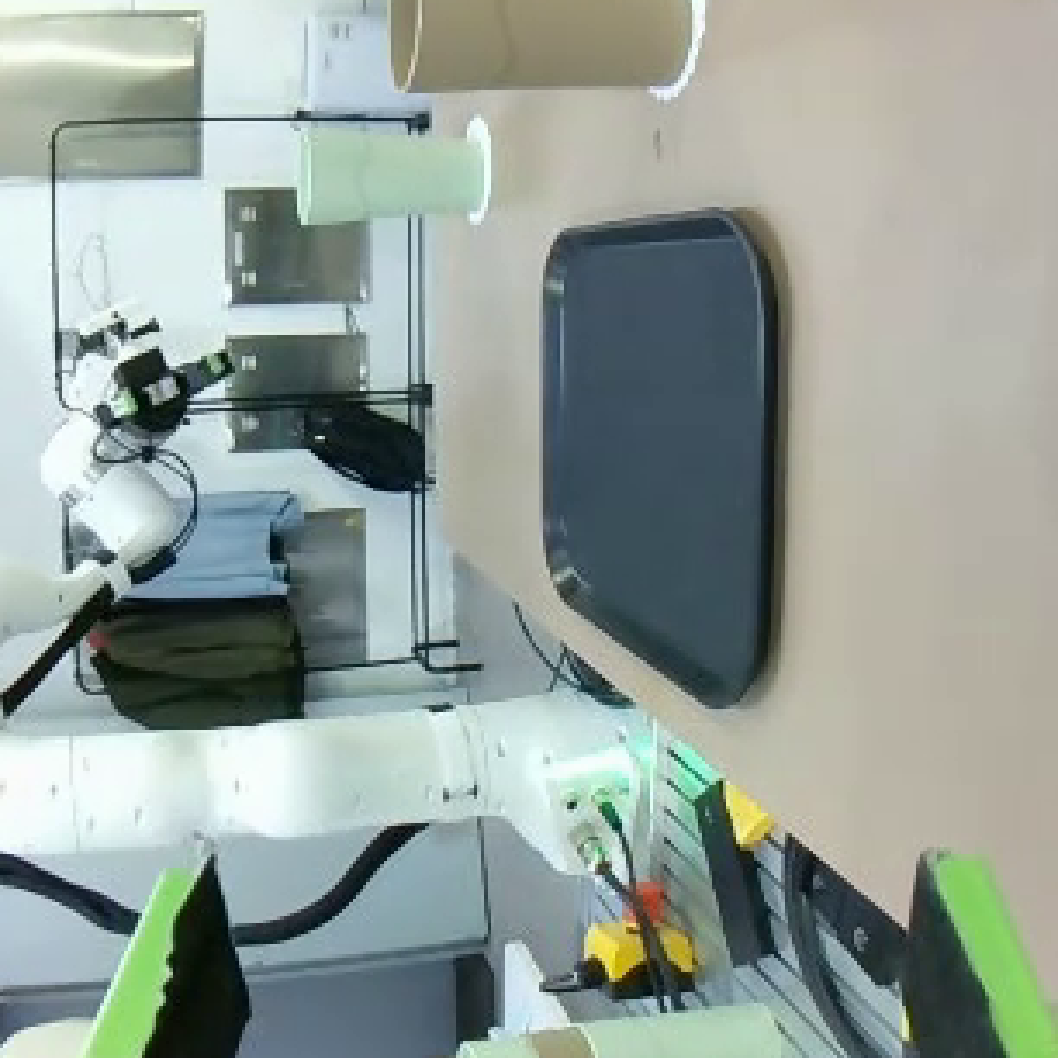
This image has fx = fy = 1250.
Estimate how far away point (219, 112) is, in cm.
414.6
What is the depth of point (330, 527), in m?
4.632
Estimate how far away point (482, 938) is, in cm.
548.5
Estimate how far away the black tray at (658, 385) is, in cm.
73.9
